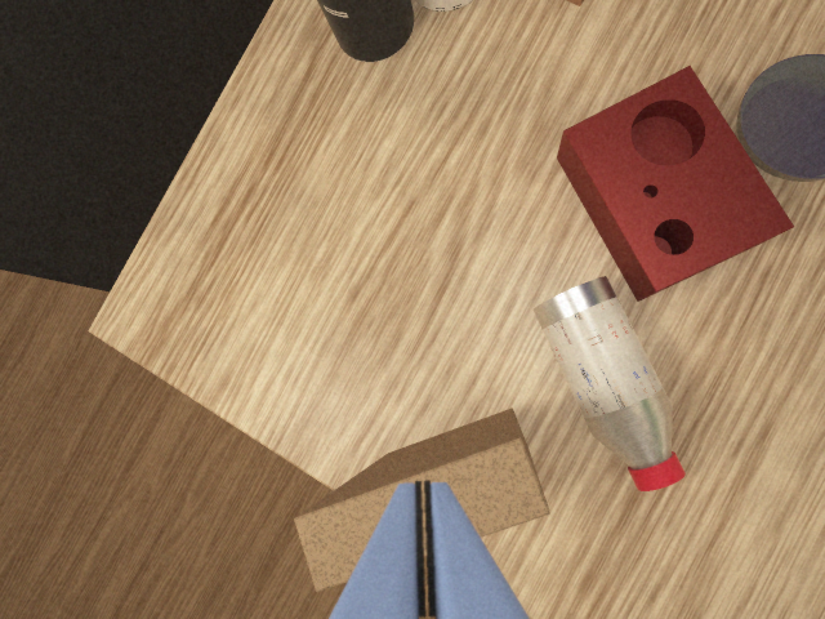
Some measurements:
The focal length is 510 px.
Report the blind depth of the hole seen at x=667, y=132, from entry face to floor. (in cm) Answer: 2.2
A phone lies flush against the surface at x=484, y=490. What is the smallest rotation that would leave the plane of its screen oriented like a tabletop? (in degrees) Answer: 0
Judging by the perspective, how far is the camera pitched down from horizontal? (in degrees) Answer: 78
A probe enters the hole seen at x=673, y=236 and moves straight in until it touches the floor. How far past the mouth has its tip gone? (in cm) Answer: 4.2
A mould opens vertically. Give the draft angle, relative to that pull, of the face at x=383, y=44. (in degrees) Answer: 0
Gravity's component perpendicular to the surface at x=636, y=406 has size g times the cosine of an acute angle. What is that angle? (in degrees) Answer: 4
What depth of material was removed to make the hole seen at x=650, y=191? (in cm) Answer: 1.4
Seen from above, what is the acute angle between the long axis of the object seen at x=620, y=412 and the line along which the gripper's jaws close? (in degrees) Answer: 69
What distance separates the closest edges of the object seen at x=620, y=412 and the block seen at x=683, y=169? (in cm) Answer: 1.7
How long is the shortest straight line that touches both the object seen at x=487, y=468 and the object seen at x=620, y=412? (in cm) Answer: 4.0
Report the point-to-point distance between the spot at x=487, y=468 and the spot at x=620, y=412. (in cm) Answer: 14.5
